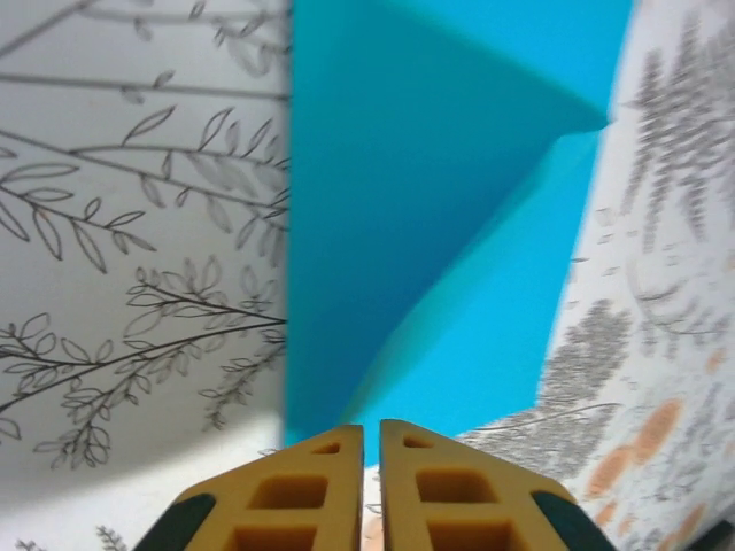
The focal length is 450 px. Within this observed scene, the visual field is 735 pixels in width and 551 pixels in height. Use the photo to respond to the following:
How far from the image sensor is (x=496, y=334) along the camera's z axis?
134mm

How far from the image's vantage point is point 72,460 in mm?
82

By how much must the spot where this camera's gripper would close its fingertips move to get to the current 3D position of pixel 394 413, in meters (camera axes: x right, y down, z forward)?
(0.007, 0.003, 0.029)

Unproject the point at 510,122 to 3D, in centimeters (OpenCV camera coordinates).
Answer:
(3.6, -3.7, 10.8)

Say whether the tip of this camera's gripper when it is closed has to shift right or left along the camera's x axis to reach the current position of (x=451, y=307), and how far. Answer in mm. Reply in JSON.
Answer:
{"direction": "right", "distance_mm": 22}

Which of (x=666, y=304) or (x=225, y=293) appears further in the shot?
(x=666, y=304)

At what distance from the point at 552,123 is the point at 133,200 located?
3.95 inches

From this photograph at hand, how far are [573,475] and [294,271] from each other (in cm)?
17.7

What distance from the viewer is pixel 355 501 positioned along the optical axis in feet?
0.20

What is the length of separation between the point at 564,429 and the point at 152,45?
18.6cm

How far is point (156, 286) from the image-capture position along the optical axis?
7.9cm

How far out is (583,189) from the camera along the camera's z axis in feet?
0.44

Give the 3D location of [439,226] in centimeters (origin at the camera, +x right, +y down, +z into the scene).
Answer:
(1.8, -1.2, 10.8)

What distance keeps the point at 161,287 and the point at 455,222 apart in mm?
67

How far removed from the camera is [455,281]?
0.12m

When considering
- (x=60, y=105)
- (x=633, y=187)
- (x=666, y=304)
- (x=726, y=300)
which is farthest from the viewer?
(x=726, y=300)

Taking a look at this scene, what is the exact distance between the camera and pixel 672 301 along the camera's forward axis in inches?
7.58

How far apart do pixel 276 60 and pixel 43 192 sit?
0.139 ft

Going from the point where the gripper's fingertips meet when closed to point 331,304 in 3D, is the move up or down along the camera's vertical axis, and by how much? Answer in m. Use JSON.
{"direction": "up", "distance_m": 0.028}

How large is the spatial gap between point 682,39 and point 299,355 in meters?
0.15

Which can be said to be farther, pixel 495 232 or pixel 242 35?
pixel 495 232

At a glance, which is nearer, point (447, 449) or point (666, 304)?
point (447, 449)

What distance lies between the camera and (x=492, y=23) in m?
0.10

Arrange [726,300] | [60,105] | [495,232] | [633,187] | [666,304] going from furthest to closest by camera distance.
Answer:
[726,300], [666,304], [633,187], [495,232], [60,105]

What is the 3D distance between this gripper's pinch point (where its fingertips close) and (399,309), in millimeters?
32

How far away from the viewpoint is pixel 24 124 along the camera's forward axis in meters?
0.06

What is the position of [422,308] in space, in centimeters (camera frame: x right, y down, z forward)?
(1.5, 0.8, 11.4)
